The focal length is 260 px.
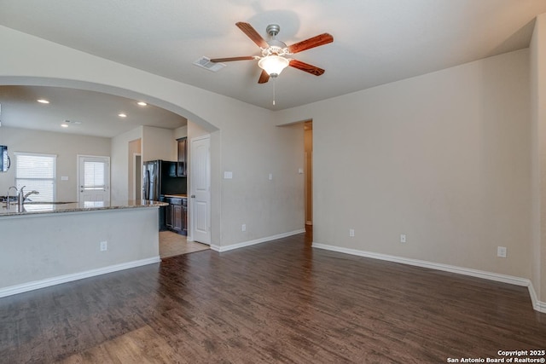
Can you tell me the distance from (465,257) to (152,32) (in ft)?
14.8

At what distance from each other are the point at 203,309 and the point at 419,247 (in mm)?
3045

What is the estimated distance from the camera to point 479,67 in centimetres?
330

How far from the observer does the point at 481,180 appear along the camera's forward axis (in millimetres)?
3312

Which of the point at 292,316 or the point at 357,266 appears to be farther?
the point at 357,266

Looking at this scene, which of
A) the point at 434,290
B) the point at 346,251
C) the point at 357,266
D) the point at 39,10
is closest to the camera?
the point at 39,10

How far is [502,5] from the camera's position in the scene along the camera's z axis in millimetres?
2268

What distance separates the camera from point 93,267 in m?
3.48

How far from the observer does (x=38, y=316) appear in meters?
2.40

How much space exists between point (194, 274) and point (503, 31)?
4.42 meters

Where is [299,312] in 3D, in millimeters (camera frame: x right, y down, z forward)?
(250, 1216, 2467)

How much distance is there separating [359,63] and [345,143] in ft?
4.91

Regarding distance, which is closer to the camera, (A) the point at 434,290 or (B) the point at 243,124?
(A) the point at 434,290

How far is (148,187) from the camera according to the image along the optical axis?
22.6 ft

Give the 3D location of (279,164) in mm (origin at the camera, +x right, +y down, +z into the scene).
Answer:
(138, -368, 5711)

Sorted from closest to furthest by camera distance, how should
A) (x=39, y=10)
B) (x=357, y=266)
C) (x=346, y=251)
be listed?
(x=39, y=10) → (x=357, y=266) → (x=346, y=251)

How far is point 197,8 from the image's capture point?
228 centimetres

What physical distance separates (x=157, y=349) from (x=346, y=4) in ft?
10.2

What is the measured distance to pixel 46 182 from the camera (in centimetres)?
770

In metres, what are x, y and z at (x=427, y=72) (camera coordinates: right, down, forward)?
(2.14, -1.51, 3.66)

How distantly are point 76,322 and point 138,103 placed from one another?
158 inches

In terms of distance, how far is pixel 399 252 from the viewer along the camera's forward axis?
3.98m

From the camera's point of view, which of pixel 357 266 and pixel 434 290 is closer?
pixel 434 290
